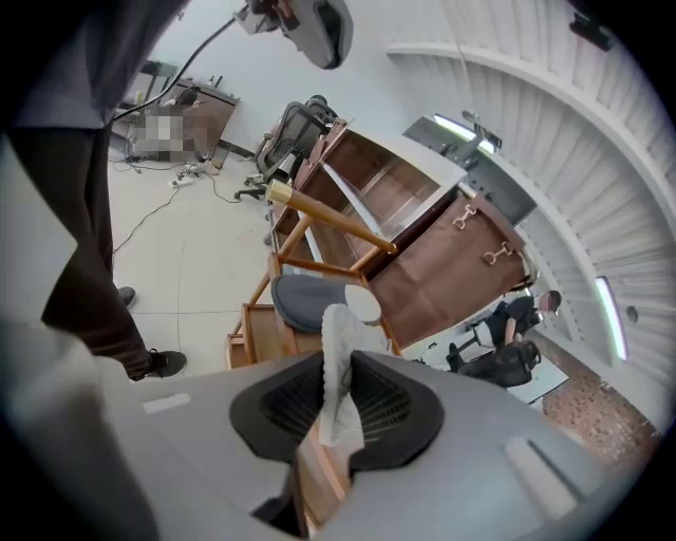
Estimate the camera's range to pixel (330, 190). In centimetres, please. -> around 103.3 cm
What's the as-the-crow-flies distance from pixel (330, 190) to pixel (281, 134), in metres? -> around 0.675 m
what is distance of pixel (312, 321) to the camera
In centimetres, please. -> around 23.4 cm
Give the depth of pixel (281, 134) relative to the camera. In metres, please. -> around 1.016 m
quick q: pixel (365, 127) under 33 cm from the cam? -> no
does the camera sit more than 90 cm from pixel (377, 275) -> no
